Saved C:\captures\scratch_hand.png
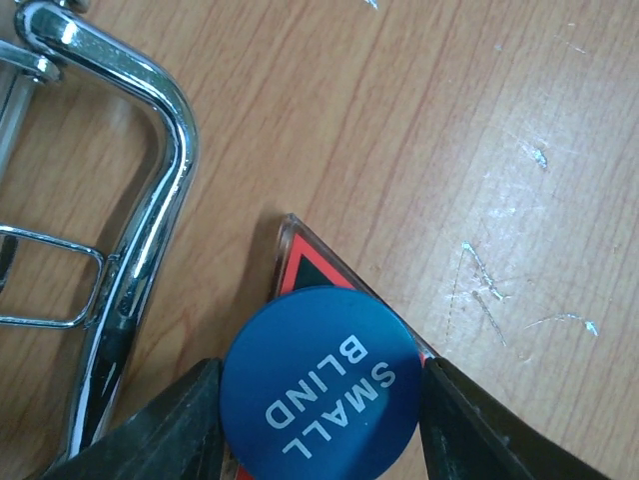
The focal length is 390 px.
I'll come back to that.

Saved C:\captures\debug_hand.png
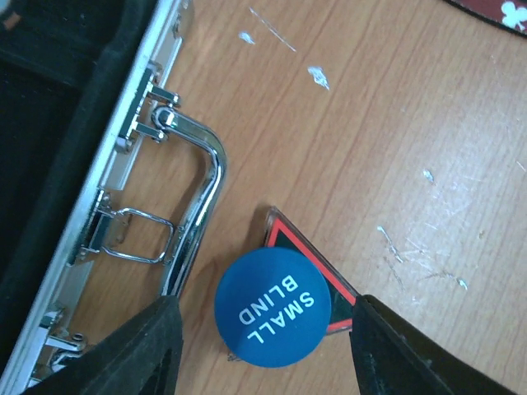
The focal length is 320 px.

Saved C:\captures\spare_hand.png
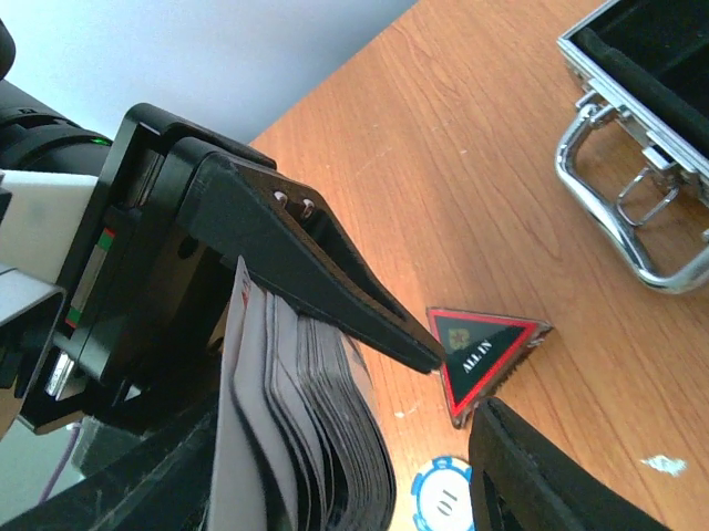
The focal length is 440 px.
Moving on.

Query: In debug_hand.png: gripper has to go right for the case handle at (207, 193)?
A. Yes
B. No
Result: B
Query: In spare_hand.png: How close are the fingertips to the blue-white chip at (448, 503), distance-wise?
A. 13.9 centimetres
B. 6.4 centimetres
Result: A
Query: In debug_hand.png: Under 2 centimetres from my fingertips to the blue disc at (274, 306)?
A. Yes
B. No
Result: B
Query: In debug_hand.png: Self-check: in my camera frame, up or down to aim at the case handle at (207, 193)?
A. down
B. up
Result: B
